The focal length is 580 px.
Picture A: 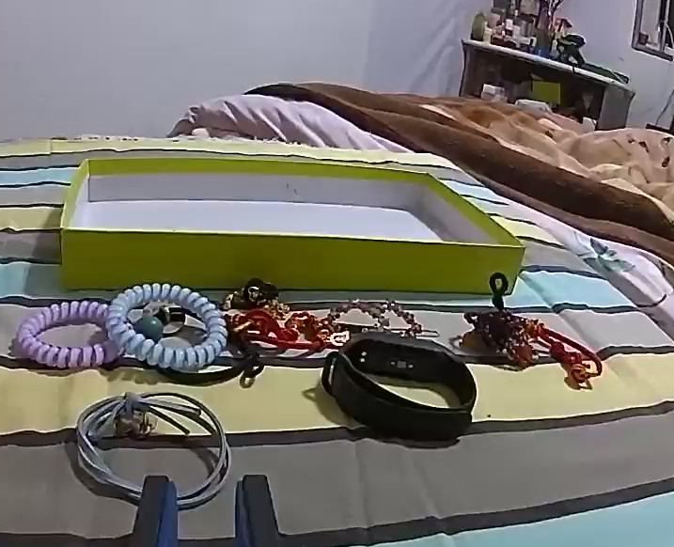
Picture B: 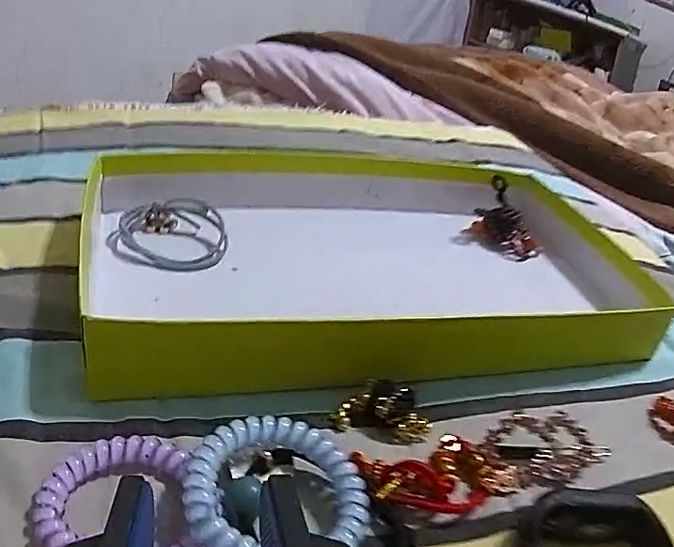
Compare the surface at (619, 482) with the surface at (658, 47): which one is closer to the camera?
the surface at (619, 482)

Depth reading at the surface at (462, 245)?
approx. 33.6 cm

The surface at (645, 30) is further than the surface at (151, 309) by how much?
approx. 199.7 cm

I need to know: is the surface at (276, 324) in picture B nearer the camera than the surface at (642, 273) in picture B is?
yes

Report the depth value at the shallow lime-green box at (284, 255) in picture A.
approx. 31.1 cm

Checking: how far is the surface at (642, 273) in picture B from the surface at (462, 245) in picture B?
approx. 10.8 cm

